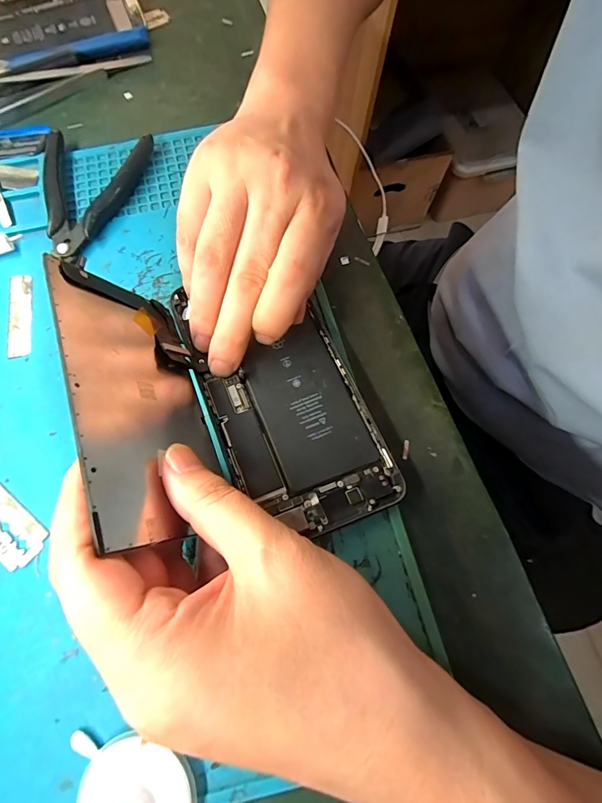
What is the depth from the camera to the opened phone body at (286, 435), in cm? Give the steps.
Opposite edges: (252, 342), (345, 526)
Physical span across the view ≈ 11.0 cm
Apparent span = √((345 - 252)² + (526 - 342)²) = 206 px
Focal length ≈ 380 px
Depth = focal length · physical span / apparent span = 380 · 11.0 / 206 = 20.3 cm
